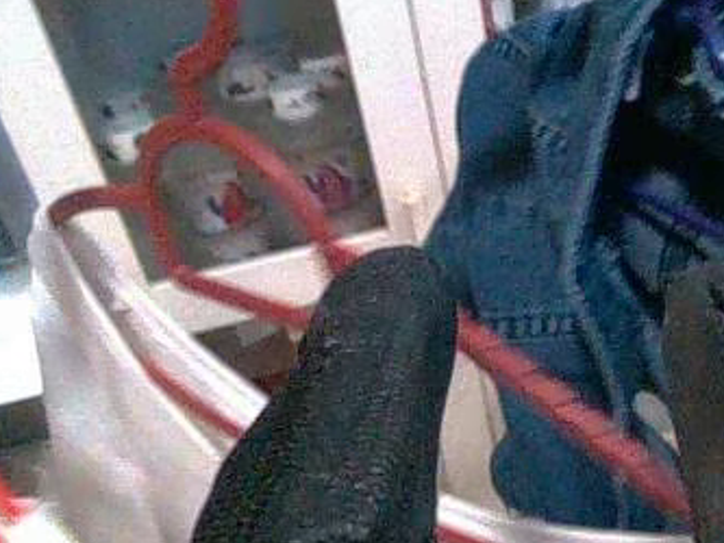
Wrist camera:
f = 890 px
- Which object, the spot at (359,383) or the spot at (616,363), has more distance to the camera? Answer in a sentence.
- The spot at (616,363) is more distant.
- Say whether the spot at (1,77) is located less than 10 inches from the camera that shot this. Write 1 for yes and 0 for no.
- 0
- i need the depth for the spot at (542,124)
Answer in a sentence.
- The camera is 11.5 inches from the spot at (542,124).
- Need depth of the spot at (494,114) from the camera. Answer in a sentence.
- I'd say 12.2 inches.
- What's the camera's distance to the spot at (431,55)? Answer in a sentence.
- It's roughly 32.3 inches from the lens.
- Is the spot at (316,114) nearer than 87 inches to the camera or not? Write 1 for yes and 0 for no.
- 1
